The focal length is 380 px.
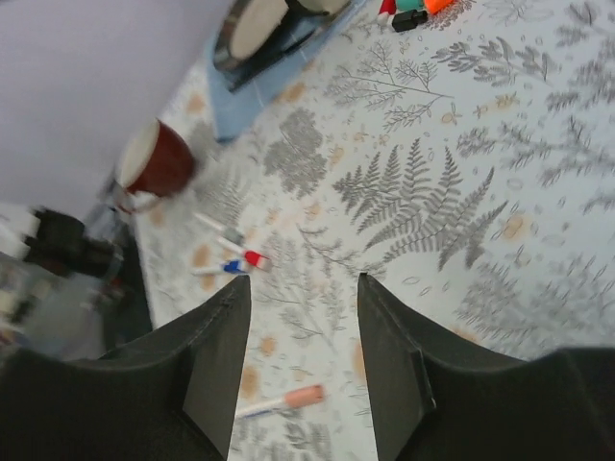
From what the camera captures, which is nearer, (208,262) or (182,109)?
(208,262)

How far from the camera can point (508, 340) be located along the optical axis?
0.211 meters

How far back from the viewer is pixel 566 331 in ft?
0.637

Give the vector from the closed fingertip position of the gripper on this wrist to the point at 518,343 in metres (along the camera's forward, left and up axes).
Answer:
(0.058, -0.118, -0.041)

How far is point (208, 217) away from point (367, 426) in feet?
1.073

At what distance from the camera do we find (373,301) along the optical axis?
0.116 meters

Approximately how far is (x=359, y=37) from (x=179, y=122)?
431 mm

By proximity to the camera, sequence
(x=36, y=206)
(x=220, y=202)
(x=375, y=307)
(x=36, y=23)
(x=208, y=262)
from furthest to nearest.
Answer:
(x=36, y=206)
(x=36, y=23)
(x=220, y=202)
(x=208, y=262)
(x=375, y=307)

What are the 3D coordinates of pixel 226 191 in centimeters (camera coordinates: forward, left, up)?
(49.3, 10.6, 5.6)

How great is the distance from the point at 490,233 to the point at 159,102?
30.91 inches

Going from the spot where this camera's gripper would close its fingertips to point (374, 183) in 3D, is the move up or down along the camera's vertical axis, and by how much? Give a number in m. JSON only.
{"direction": "up", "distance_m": 0.062}

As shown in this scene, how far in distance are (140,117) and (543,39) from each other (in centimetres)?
78.3

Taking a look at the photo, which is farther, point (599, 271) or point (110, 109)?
point (110, 109)

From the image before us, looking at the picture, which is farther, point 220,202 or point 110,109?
point 110,109

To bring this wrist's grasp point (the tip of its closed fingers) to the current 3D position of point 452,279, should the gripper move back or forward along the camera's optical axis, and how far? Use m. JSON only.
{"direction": "forward", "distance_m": 0.097}

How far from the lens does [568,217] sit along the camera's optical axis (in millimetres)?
212

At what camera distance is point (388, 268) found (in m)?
0.283

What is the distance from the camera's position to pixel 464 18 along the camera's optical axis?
31.6cm

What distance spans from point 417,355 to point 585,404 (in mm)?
41

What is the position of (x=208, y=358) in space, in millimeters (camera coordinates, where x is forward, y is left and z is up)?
(86, 23, -28)

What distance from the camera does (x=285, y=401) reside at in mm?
292

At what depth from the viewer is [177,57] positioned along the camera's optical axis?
30.88 inches

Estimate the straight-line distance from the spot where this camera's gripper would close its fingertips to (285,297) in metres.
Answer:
0.203

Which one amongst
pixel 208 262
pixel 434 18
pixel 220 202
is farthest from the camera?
pixel 220 202

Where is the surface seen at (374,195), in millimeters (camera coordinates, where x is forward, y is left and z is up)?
(317, -56, 33)

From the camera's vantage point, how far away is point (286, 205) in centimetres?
39.4

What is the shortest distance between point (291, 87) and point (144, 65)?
18.23 inches
